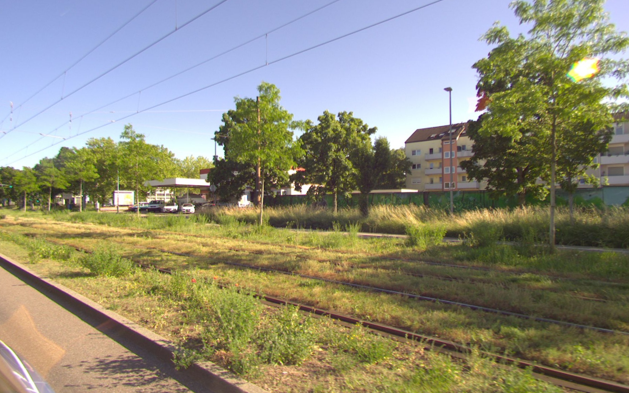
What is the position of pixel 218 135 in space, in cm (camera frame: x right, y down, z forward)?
(-1007, -618, 3664)

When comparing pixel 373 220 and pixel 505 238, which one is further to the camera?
pixel 373 220

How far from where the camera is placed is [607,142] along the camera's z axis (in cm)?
1380

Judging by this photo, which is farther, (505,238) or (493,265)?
(505,238)

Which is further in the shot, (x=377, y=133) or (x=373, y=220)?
(x=377, y=133)

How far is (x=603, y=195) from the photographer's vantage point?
22.4 meters

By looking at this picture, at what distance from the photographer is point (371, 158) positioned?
2077 cm

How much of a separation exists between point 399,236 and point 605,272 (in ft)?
36.5

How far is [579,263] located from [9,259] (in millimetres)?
13579

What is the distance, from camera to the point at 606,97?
292 inches

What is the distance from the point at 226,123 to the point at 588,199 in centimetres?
3101

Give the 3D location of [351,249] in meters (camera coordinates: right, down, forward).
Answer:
(1.17, 1.63, 11.18)

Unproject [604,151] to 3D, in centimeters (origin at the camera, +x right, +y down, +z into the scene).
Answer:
(1110, -168, 1391)

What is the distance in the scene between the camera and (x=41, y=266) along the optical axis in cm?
784

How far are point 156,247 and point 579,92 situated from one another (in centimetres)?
1214

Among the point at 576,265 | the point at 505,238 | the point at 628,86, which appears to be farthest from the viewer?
the point at 505,238

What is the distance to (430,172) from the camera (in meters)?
69.3

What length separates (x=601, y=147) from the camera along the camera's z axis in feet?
45.8

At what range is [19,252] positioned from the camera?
33.8 ft

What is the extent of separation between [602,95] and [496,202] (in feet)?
67.6

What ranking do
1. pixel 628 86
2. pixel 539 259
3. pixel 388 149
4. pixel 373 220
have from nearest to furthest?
pixel 628 86 < pixel 539 259 < pixel 373 220 < pixel 388 149

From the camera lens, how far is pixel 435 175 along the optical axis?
67079mm

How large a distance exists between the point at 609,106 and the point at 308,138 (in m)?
23.7
